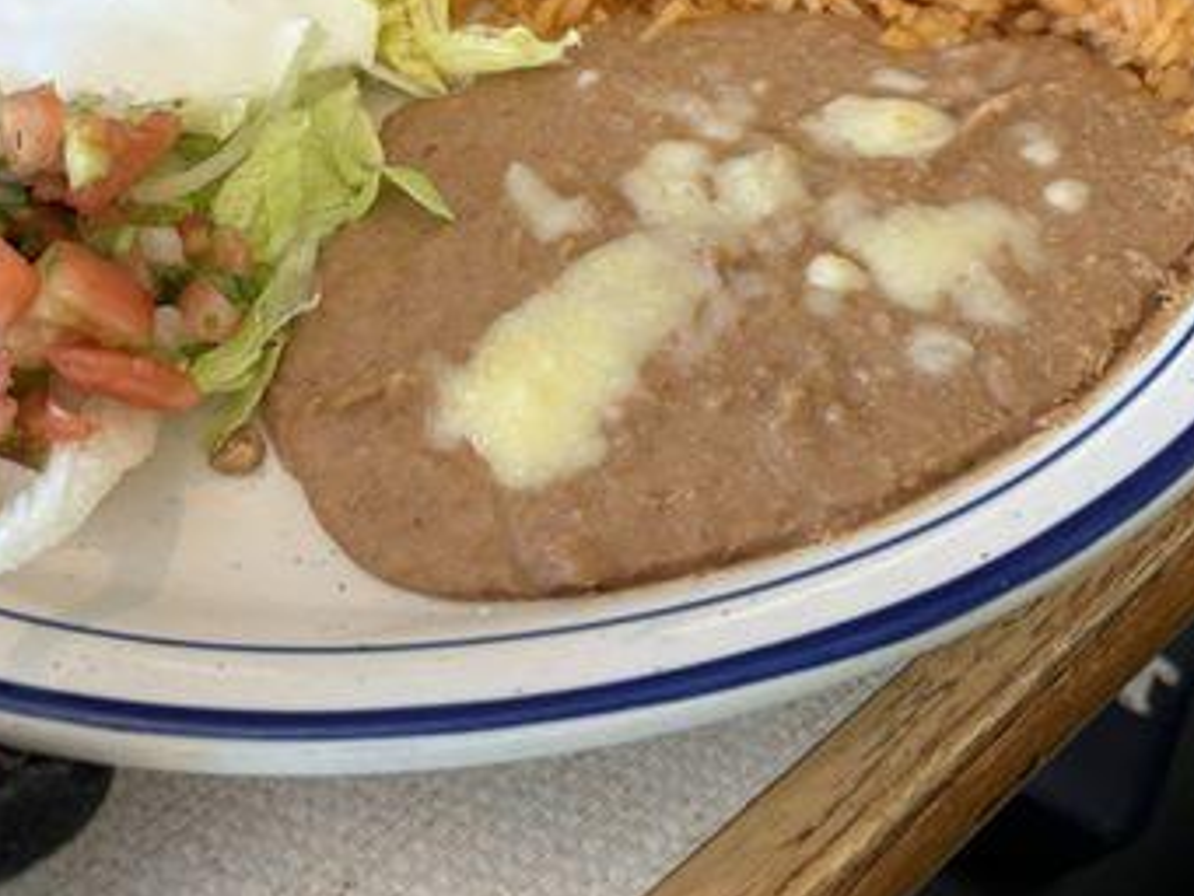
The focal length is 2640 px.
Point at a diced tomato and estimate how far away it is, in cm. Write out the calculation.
Location: (124, 376)
Opposite edges: (50, 358), (201, 397)
Span in the image = sqrt((201 - 50)**2 + (397 - 358)**2) = 156 px
True span ~ 2.1 cm
Distance from the camera = focal length * true span / span in the image = 2640 * 2.1 / 156 = 35.5 cm
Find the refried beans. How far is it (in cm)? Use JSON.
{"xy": [723, 295], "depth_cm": 37.0}
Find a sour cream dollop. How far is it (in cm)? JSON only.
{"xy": [127, 1], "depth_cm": 40.9}
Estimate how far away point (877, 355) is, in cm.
36.1
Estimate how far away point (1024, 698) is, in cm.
33.2
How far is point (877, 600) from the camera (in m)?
0.319
